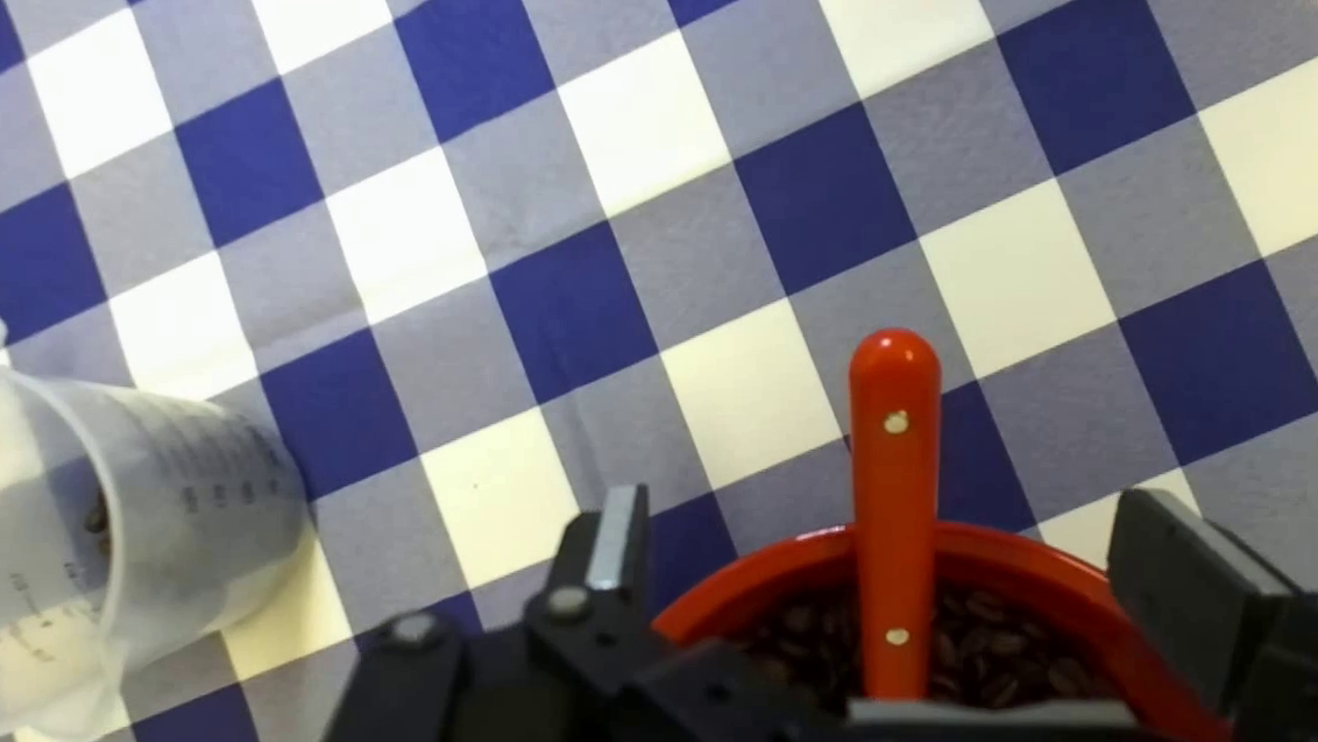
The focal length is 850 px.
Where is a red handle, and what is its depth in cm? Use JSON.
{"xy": [893, 365], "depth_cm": 16.3}
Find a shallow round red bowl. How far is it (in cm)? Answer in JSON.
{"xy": [991, 560], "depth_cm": 18.8}
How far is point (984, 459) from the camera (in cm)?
24.3
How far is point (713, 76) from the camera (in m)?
0.256
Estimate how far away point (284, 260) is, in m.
0.274
